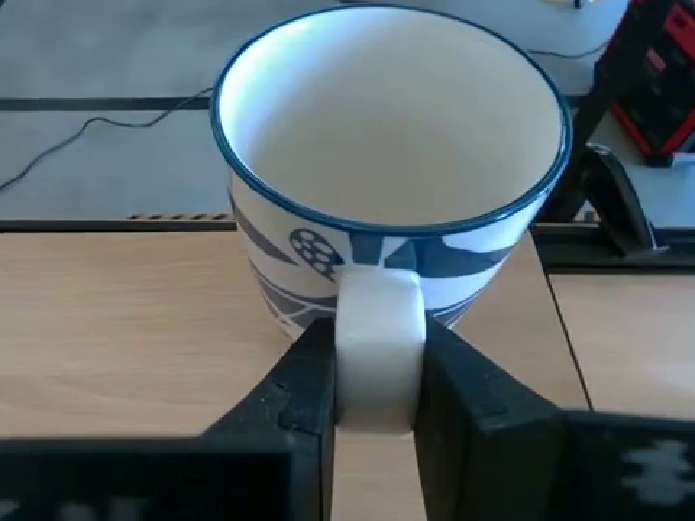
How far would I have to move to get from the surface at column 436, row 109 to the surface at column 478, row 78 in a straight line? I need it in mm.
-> 15mm
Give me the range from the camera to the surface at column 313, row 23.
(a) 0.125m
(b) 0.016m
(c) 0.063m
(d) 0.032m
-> (a)
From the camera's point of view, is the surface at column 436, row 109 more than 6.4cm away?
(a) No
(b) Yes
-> (b)
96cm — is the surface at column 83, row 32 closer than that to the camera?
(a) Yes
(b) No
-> (b)
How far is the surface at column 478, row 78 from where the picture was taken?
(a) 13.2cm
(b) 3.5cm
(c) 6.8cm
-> (a)
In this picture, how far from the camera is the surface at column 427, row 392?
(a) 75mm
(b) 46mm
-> (a)
